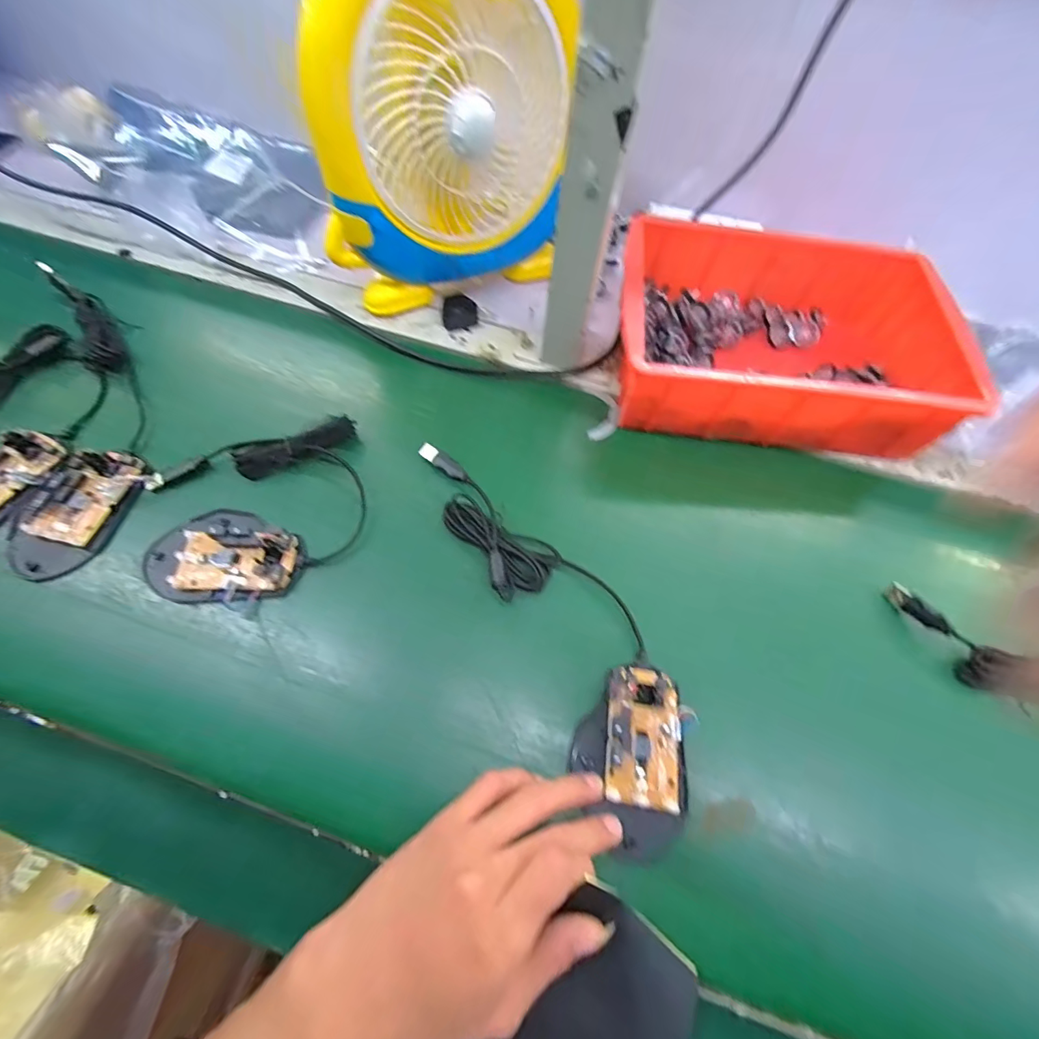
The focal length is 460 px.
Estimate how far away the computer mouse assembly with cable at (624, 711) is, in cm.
33.4
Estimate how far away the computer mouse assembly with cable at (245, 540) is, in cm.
35.4
